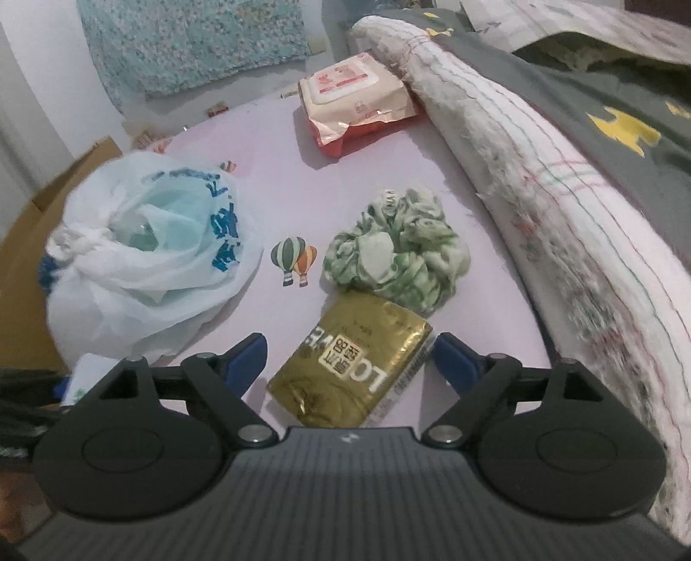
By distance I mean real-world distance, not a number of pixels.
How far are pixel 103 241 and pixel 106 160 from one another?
216 millimetres

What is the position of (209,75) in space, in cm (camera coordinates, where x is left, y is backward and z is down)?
(78.5, -143.8, -107.0)

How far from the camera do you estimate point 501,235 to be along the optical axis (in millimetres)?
203

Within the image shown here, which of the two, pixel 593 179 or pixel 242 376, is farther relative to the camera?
pixel 593 179

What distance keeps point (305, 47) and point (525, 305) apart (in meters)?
1.80

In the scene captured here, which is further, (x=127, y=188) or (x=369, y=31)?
(x=369, y=31)

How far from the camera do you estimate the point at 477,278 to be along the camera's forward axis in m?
0.19

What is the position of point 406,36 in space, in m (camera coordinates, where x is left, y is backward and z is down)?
(-0.068, -0.313, -0.279)

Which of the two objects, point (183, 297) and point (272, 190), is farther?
point (272, 190)

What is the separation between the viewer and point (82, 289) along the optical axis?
18.0cm

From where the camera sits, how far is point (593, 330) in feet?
0.44

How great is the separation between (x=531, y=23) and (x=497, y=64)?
0.18 m

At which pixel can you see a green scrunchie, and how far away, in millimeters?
(397,255), 164 millimeters

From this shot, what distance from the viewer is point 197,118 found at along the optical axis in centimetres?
162.6

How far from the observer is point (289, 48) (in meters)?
1.44

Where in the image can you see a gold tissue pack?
(350, 367)

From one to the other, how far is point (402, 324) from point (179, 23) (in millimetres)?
1913

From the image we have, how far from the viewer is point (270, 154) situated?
1.233 feet

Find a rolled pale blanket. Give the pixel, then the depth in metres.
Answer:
[562, 216], 0.155 metres

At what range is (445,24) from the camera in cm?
37.8
